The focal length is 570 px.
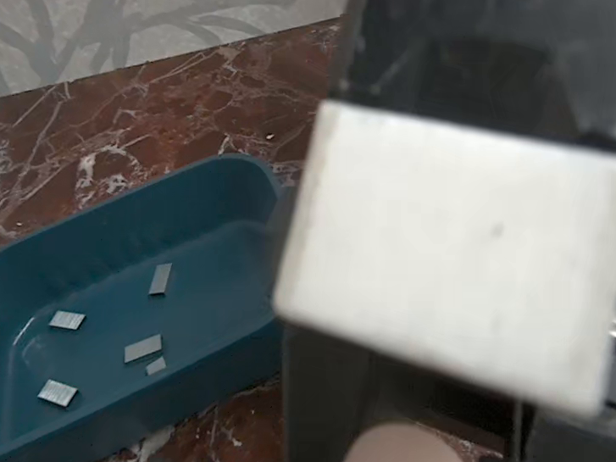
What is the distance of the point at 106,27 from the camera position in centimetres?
76.4

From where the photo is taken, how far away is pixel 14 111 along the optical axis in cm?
70.8

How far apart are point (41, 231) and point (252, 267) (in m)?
0.160

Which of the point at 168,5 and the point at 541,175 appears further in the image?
the point at 168,5

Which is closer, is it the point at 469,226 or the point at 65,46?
the point at 469,226

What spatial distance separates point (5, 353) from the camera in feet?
1.449

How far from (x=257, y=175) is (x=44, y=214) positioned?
252mm

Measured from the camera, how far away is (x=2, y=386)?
0.425 metres

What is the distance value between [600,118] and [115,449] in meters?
0.382

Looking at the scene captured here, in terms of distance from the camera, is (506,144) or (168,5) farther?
(168,5)

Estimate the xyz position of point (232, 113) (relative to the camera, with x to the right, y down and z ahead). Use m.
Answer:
(-0.079, -0.119, 0.600)

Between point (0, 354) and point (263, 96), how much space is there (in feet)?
1.079

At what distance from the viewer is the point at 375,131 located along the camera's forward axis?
0.169 ft

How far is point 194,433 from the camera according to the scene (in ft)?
1.248

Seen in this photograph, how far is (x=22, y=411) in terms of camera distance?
16.32 inches

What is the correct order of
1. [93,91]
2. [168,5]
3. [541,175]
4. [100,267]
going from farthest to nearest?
[168,5] → [93,91] → [100,267] → [541,175]

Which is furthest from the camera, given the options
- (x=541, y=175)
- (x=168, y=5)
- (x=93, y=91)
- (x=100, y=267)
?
(x=168, y=5)

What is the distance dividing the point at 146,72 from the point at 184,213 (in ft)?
1.005

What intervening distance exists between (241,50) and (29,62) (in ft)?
1.092

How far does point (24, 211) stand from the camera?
57.2 centimetres

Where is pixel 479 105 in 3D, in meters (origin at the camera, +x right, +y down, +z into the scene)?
(0.015, -0.010, 0.049)

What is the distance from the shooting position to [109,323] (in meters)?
0.448

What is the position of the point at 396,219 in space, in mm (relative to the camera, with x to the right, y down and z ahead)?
(8, -1, 51)
